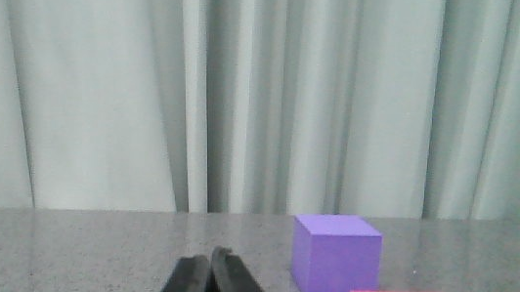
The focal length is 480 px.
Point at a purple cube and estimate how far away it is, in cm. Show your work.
Location: (336, 256)
Edges: (292, 257), (379, 259)
Span in the image = √((379 - 292)² + (259 - 257)²) = 87 px
Physical span ≈ 8.0 cm
Distance from the camera = focal length · physical span / span in the image = 480 · 8.0 / 87 = 44.1 cm
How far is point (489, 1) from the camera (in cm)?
62.9
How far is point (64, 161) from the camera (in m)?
0.67
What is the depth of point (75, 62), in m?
0.64
